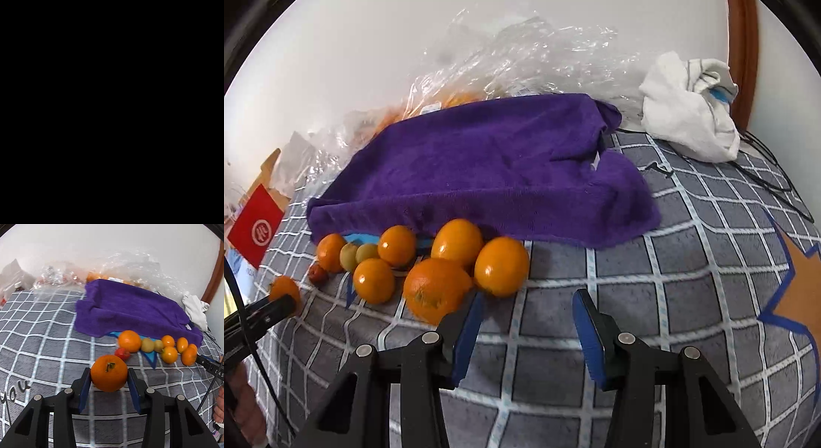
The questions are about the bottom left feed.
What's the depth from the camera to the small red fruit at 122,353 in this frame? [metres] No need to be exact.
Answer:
Around 0.15 metres
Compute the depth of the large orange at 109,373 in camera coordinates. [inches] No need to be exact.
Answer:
Around 4 inches
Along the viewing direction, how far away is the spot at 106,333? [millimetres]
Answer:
Around 194 millimetres
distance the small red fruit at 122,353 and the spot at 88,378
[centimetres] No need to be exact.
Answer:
Around 7 centimetres
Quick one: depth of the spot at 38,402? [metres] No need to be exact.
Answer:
Around 0.05 metres
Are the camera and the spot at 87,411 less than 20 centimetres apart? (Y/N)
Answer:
Y
